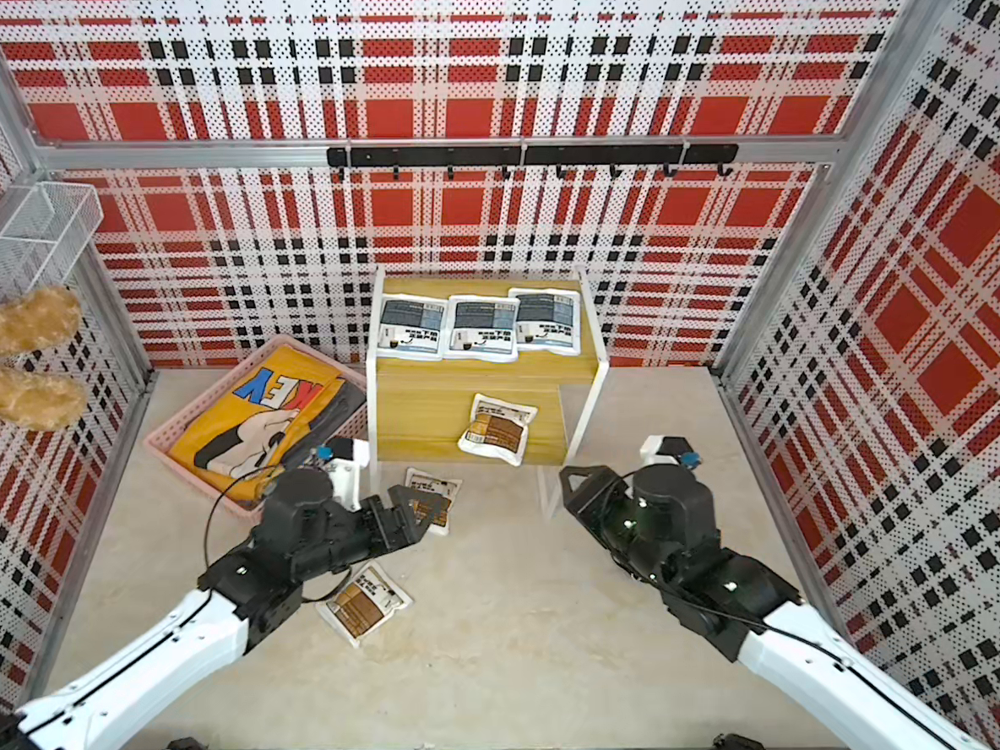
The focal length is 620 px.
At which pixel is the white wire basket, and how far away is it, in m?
(40, 232), 0.900 m
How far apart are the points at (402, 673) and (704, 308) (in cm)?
87.0
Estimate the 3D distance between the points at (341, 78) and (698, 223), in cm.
62.3
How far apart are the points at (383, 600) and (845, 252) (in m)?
0.881
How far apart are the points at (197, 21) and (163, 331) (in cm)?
57.7
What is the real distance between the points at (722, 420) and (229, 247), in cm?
95.3
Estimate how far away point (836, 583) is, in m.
0.975
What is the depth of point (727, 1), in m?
0.786
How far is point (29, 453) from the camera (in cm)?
92.3
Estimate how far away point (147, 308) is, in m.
1.176
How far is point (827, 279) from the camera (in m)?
0.992
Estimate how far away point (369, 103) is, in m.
0.879
